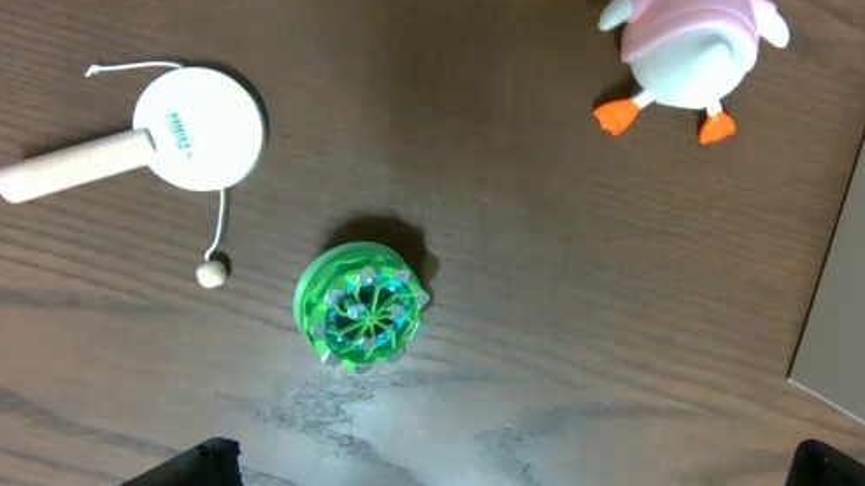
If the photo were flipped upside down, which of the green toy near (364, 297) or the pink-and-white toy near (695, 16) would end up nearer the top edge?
The green toy

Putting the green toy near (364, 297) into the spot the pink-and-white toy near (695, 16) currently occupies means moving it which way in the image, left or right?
Right

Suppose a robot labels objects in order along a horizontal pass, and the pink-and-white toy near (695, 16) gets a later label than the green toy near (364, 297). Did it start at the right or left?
Left

